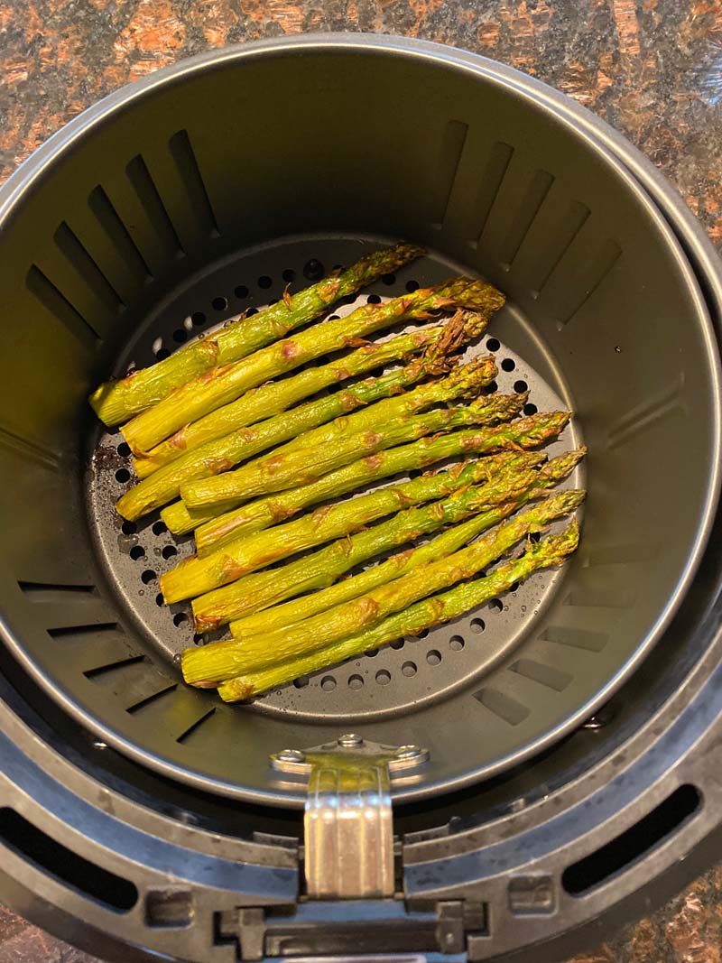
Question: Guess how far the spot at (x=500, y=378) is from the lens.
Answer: 15.6 inches

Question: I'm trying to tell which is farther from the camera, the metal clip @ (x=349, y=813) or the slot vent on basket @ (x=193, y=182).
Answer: the slot vent on basket

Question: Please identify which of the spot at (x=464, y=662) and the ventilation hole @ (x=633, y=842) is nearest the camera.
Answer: the ventilation hole @ (x=633, y=842)

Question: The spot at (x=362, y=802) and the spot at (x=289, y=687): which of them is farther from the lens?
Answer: the spot at (x=289, y=687)

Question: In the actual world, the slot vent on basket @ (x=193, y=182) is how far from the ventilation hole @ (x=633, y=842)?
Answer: 10.8 inches

